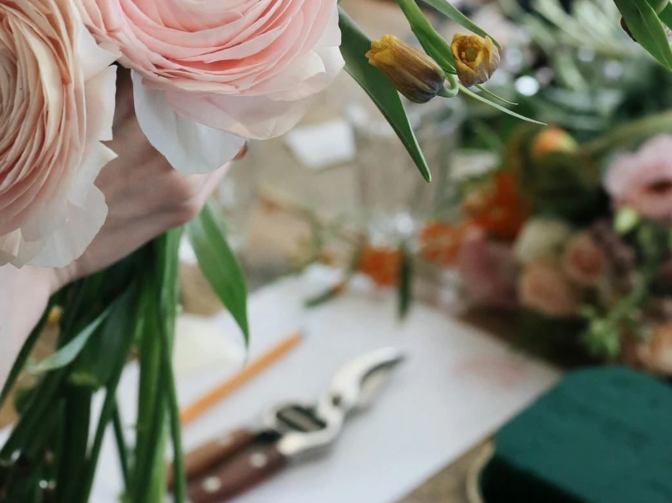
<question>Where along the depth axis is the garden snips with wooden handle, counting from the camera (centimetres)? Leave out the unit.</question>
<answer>109.5</answer>
